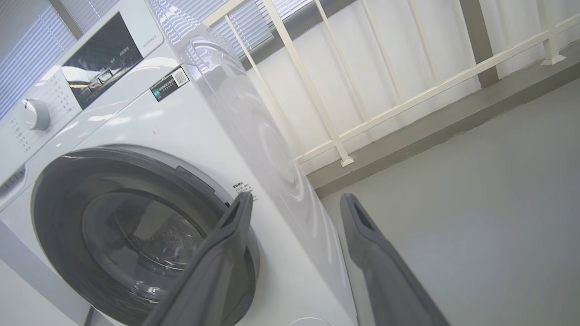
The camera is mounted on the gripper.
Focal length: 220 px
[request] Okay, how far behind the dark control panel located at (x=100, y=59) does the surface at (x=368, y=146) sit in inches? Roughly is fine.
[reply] approx. 37 in
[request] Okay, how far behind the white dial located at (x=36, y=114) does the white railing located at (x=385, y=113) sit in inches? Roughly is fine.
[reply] approx. 30 in
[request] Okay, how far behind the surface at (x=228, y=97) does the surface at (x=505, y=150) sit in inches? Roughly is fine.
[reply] approx. 13 in
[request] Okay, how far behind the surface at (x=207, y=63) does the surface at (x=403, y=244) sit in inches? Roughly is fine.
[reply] approx. 10 in
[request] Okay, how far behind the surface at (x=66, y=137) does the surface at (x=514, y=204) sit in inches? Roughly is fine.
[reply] approx. 8 in
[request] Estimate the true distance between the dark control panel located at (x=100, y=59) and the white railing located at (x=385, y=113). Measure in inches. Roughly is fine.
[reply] approx. 43 in
